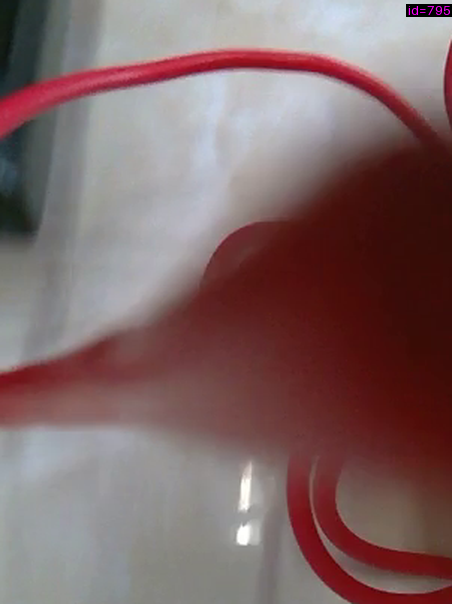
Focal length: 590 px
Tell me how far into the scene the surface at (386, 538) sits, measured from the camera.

About 8.0 centimetres.

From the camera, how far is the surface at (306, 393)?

About 9.1 centimetres.

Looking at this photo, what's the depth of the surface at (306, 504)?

About 8.2 centimetres.

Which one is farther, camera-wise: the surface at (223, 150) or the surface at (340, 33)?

The surface at (340, 33).

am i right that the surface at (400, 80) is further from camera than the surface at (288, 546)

Yes.

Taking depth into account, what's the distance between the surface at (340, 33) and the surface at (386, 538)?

About 11.1 centimetres.

